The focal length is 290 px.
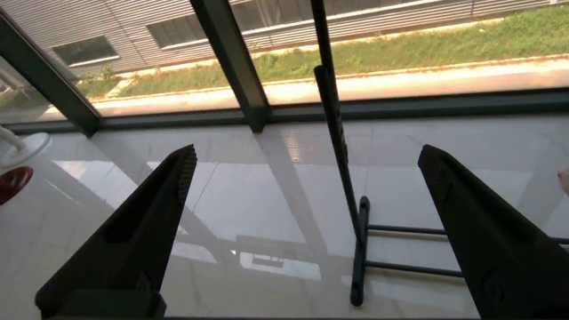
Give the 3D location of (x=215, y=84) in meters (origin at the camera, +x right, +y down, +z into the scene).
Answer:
(-0.318, -0.366, 1.381)

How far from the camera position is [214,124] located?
127.7 centimetres

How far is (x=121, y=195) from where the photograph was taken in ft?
3.800

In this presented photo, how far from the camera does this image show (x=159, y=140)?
4.340ft

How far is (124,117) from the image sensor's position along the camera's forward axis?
152.3 cm

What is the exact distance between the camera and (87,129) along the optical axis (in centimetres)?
152.6

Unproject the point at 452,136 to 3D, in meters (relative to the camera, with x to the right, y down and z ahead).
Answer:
(0.541, -0.078, 0.923)

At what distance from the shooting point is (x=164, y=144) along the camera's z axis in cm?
129.2

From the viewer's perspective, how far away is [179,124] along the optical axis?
135.5 centimetres

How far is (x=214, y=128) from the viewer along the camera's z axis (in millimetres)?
1246

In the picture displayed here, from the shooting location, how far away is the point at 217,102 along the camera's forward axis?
133.9cm
